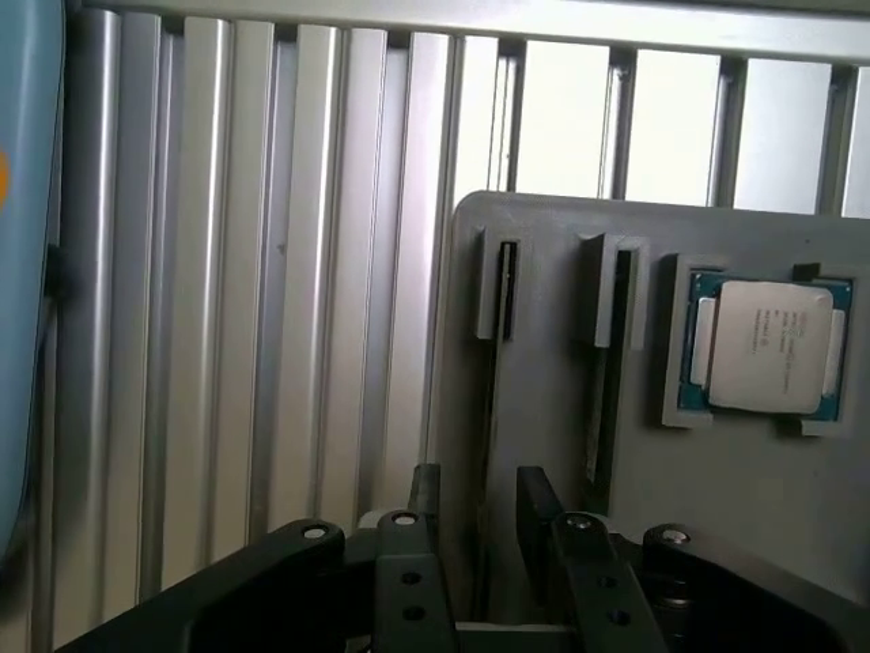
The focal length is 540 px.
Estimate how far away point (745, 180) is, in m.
0.192
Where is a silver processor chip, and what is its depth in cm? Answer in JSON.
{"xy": [771, 333], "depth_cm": 17.3}
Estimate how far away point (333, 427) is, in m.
0.198
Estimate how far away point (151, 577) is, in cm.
20.1
